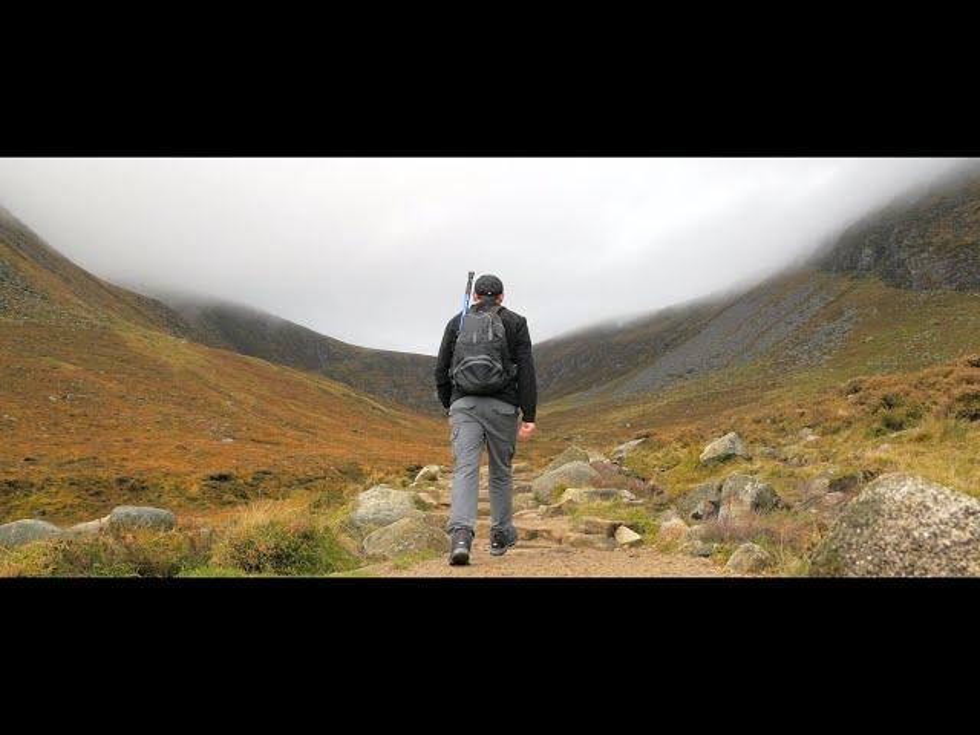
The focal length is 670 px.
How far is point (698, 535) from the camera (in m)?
7.402
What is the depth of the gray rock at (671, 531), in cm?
804.7
